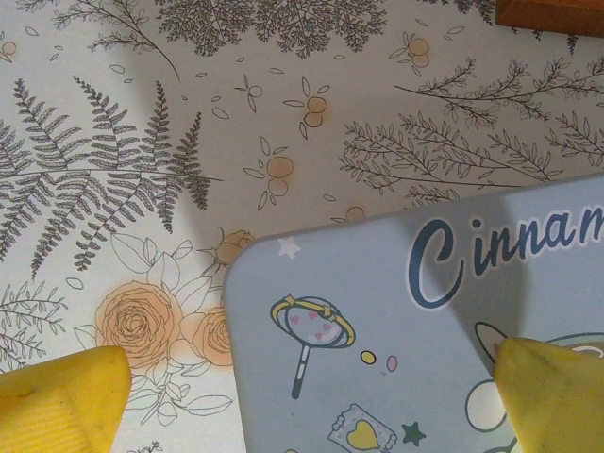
(1) What's the distance from my viewpoint to the pale blue cartoon-printed tin at x=396, y=330? A rough figure will do.
Solution: The depth of the pale blue cartoon-printed tin at x=396, y=330 is 0.09 metres.
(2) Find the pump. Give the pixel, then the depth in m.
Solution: I don't see the pump anywhere in the frame.
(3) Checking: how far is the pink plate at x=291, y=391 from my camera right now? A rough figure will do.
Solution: I don't see the pink plate anywhere in the frame.
